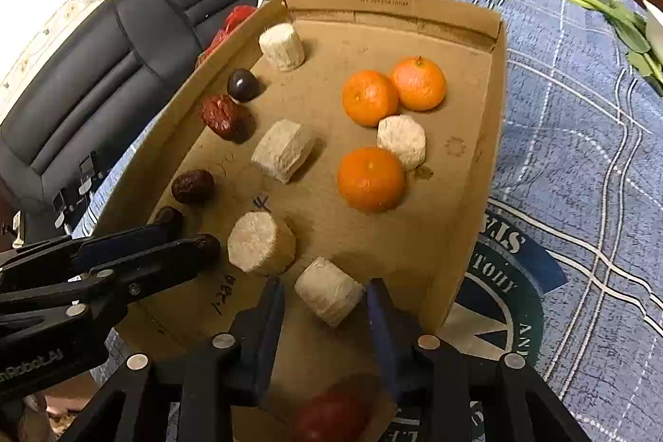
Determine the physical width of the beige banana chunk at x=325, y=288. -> about 2.7 centimeters
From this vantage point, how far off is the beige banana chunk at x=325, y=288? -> about 12.1 centimeters
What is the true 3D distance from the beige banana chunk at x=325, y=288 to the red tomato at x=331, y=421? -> about 5.8 centimeters
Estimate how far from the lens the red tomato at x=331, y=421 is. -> about 9.5 centimeters
